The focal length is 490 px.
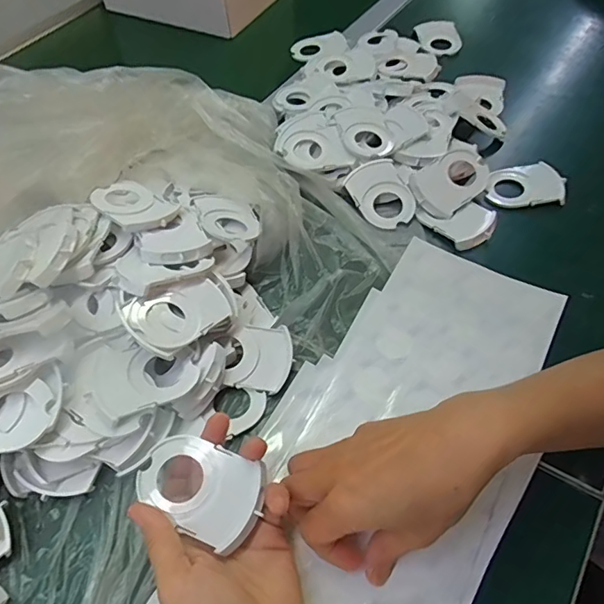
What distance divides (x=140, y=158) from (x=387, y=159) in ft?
0.83

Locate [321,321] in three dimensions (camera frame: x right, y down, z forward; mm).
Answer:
(17, 17, 417)

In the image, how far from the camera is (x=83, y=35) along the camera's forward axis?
2.811 ft

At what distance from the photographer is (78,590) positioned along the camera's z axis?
1.017ft

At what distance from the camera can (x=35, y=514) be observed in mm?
341

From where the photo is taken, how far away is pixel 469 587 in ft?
0.98

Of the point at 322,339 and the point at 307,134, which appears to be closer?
the point at 322,339

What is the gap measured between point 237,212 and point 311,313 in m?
0.12

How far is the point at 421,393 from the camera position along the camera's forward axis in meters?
0.38

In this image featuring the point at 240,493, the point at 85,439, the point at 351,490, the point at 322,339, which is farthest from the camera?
the point at 322,339

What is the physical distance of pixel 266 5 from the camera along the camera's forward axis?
0.77m

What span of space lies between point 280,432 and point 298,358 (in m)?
0.07

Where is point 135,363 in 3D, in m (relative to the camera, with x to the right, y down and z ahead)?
(-0.124, 0.046, 0.365)

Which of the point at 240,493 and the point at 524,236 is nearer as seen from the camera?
the point at 240,493

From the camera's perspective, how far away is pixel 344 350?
0.41m

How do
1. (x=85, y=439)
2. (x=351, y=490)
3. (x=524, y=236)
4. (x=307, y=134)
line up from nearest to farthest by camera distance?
(x=351, y=490)
(x=85, y=439)
(x=524, y=236)
(x=307, y=134)

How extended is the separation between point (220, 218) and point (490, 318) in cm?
25.4

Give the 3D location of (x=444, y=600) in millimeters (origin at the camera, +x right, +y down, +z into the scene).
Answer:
(88, 183, 295)

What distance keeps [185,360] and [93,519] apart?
12.8 cm

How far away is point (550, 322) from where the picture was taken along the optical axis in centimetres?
41.7

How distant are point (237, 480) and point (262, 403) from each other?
90mm

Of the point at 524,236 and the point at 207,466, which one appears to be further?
the point at 524,236

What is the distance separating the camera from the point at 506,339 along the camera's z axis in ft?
1.36
